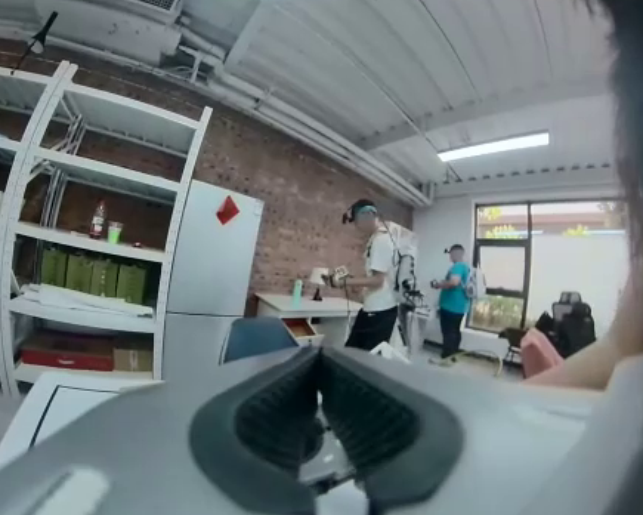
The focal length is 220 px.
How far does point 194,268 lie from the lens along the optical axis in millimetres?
1279

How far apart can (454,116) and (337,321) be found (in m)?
2.550

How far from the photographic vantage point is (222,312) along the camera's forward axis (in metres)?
1.424

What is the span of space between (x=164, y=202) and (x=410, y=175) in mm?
3663

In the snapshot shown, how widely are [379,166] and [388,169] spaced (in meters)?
0.167

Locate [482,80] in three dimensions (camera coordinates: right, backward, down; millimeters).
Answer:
(1462, -1385, -1531)

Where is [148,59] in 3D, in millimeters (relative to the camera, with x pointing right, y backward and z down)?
(-1469, -1158, -1655)

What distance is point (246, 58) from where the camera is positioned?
1.539 m

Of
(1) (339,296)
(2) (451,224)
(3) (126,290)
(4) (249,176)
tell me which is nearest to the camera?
(3) (126,290)

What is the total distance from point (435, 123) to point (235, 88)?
2035mm

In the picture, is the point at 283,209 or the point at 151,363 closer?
the point at 151,363

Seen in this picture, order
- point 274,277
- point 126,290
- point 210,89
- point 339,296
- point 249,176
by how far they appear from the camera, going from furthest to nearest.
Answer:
point 339,296 > point 274,277 > point 249,176 > point 210,89 > point 126,290

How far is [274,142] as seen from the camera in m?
2.203

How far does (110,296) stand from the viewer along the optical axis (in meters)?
1.106

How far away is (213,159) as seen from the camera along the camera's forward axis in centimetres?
181.3

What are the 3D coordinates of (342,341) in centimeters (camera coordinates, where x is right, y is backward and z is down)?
(22.8, -237.7, 91.5)

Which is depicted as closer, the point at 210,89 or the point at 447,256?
the point at 210,89

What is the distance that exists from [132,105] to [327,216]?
2258 millimetres

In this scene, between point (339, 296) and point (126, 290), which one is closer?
point (126, 290)

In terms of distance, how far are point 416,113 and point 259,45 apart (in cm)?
172.9

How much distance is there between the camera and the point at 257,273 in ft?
7.285

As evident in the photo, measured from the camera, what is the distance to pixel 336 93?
1.973 metres

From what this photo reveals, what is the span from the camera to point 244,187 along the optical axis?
2.045 metres
